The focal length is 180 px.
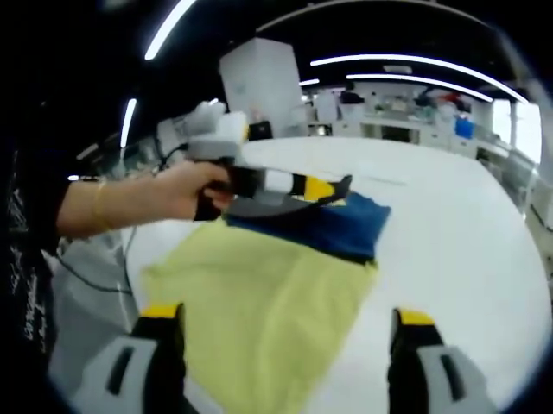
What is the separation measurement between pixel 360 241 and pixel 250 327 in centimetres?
18.9

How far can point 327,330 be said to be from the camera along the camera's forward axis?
0.533ft

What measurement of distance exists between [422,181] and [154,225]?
31.58 inches

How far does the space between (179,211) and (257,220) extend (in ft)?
0.643

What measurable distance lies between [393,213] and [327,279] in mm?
199

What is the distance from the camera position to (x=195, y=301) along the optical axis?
220 mm

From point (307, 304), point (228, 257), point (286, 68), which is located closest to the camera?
point (307, 304)

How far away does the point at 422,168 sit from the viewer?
461 mm

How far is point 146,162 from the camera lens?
4.040m

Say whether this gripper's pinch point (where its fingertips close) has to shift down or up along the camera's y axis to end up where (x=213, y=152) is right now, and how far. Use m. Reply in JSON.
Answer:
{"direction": "up", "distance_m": 0.131}

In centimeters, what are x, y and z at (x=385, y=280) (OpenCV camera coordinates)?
(12.8, 7.1, 19.6)

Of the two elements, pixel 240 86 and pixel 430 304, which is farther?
pixel 240 86

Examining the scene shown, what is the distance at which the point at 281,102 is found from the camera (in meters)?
2.574

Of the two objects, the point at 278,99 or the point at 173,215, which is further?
the point at 278,99

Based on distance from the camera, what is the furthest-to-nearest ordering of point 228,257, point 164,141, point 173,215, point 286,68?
point 164,141, point 286,68, point 228,257, point 173,215

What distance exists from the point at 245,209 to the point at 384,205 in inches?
11.67

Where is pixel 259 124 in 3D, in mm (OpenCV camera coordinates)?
(-381, -1541, 2479)

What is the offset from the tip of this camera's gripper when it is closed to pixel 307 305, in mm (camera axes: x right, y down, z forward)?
(15, 38, 65)

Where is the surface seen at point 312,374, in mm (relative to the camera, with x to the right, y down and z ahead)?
(26, 140, 125)

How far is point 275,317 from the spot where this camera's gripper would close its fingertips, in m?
0.080

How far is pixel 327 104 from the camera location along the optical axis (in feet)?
6.640

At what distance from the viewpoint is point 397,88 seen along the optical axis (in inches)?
152.12

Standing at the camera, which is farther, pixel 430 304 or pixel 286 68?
pixel 286 68

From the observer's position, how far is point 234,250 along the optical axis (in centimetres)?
29.9

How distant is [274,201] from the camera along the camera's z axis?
205mm

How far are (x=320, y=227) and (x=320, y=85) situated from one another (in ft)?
20.076

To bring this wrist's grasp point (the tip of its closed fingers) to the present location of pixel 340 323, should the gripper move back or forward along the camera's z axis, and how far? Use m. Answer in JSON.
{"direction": "forward", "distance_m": 0.038}
